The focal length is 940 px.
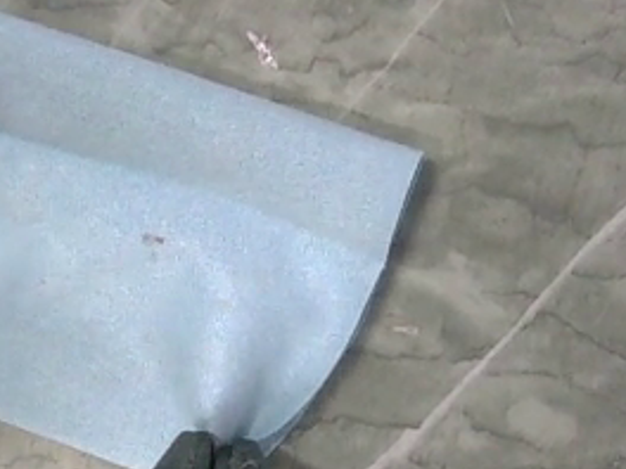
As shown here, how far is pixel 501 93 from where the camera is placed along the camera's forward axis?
5.33 inches

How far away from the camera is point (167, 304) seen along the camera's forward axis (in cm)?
14.8

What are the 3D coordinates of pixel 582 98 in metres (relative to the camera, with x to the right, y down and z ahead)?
(0.037, -0.018, 0.133)

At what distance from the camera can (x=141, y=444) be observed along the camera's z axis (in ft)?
0.50

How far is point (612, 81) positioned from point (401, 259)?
3.8 cm

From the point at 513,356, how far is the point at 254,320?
0.04m

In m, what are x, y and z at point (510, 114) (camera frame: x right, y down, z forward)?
(0.028, -0.016, 0.135)

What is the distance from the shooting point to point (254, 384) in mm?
146

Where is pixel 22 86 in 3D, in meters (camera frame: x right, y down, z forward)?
(-0.047, -0.024, 0.150)

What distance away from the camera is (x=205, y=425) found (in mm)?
149

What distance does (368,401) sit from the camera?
14.5cm

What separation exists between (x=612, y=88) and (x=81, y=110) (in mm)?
79

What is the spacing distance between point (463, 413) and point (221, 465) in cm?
3.8

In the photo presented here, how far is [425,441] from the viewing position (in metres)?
0.14

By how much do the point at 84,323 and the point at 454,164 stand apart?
65mm

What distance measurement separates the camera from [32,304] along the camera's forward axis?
15.4cm

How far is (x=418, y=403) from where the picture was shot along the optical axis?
0.469 feet

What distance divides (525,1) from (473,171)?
24mm

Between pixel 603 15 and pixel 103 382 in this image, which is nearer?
pixel 603 15
